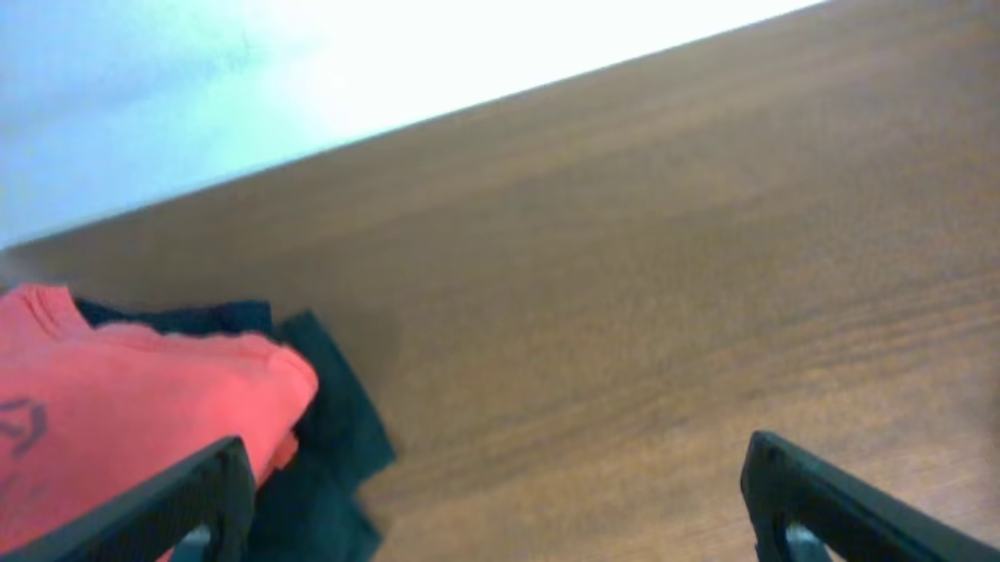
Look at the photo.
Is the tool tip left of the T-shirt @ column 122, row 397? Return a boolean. false
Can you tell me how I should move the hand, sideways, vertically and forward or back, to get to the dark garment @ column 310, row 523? 12.3 cm to the left, 21.0 cm down, 15.1 cm forward
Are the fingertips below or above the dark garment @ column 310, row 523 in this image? above
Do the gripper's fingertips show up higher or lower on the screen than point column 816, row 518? higher
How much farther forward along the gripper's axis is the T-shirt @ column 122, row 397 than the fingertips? 15.9 cm
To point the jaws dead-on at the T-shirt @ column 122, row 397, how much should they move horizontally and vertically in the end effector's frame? 21.8 cm to the left, 11.5 cm down
